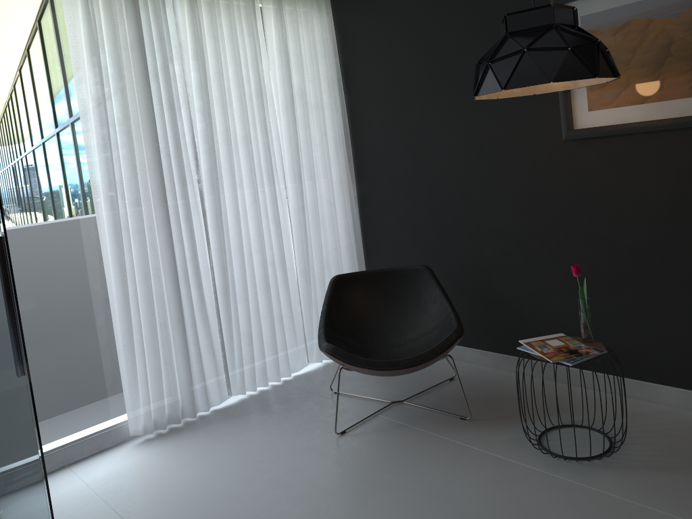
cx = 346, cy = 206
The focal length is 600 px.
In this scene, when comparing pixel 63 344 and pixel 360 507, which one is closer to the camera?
pixel 360 507

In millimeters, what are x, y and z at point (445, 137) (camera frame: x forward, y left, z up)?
(3658, -611, 421)

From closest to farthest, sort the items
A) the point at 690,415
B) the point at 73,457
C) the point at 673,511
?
1. the point at 673,511
2. the point at 690,415
3. the point at 73,457

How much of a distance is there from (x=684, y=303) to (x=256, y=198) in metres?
2.37

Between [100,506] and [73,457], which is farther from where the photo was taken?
[73,457]

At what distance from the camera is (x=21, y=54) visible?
2.97 m

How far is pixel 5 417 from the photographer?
1782 mm

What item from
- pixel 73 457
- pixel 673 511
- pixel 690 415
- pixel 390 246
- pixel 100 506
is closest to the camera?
pixel 673 511

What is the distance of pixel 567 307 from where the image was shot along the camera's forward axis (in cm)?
322

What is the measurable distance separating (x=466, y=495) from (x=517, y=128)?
6.18 feet

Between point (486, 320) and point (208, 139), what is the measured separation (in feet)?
6.52

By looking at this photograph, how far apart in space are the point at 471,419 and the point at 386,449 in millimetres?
487

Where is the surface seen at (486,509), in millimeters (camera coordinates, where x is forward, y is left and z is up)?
(2261, -531, -1150)

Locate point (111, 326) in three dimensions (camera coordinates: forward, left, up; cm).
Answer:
(324, 127, -65)

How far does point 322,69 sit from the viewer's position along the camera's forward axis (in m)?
4.11

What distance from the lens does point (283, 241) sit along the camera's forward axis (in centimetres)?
389

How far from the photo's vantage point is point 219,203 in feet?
11.5

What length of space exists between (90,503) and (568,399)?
2.36 m

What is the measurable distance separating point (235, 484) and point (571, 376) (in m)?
1.85

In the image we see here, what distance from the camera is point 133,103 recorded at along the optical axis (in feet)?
10.6

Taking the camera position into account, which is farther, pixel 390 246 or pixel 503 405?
pixel 390 246

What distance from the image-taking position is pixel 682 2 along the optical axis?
8.53 ft

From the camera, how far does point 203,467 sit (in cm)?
285
